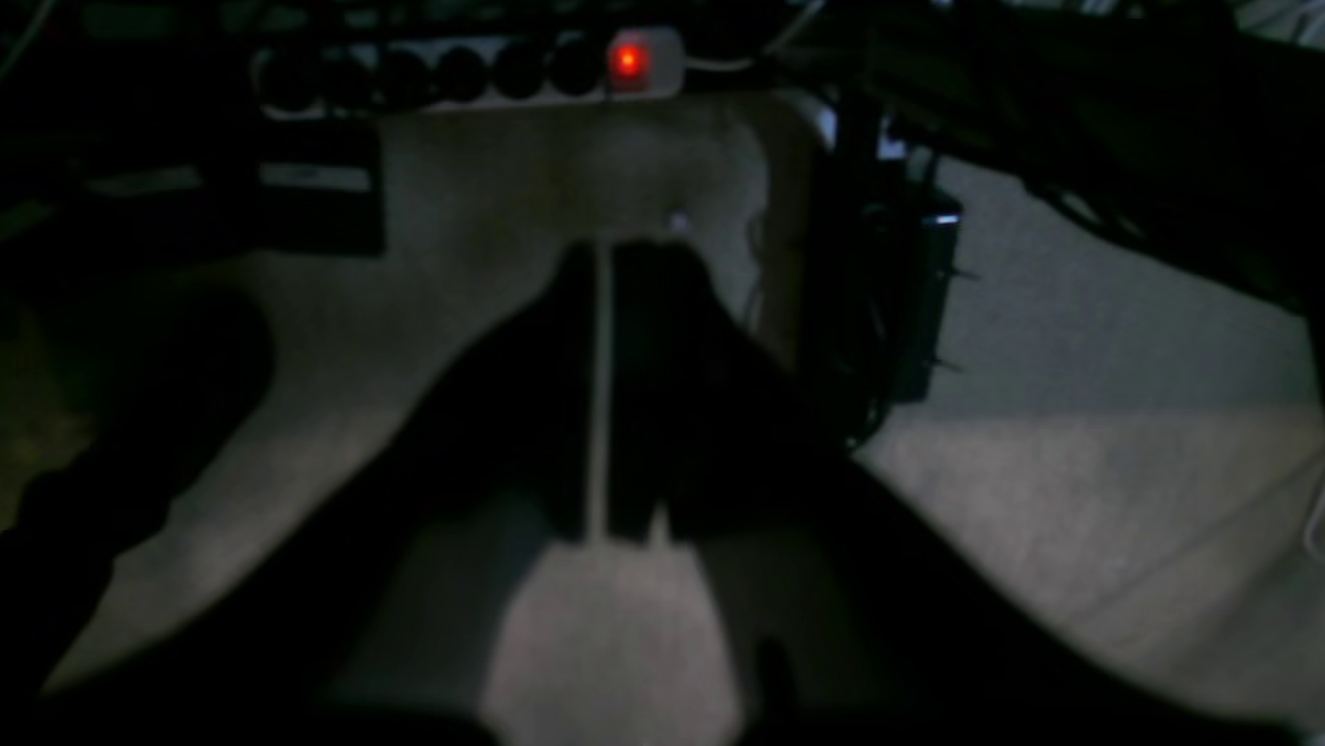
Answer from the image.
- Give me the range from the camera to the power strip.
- 19.9 inches
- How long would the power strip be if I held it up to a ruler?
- 11.9 inches
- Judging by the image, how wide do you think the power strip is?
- 1.9 inches
